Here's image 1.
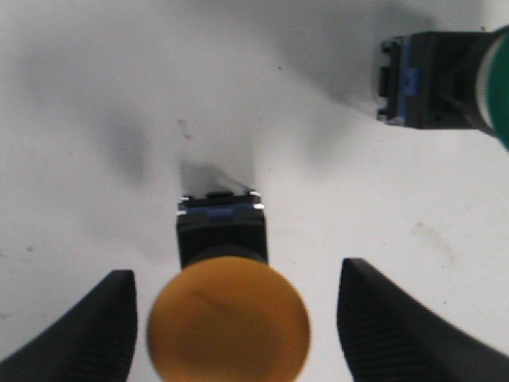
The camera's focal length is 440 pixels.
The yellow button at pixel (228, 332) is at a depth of 0.101 m.
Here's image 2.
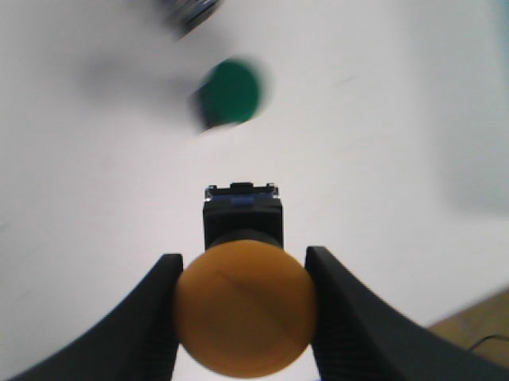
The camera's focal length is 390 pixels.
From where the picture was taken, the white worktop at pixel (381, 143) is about 0.352 m away.
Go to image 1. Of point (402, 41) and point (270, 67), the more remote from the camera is point (270, 67).
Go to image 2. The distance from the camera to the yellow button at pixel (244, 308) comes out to 0.093 m.
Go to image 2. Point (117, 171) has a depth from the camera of 0.303 m.
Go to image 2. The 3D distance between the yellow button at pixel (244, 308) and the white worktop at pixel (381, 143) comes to 0.290 m.
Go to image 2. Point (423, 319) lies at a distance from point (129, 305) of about 0.348 m.
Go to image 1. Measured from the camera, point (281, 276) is 0.104 m away.
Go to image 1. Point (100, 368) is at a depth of 0.090 m.
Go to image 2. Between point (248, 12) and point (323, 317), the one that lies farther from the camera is point (248, 12).
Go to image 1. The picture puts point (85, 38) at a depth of 0.159 m.
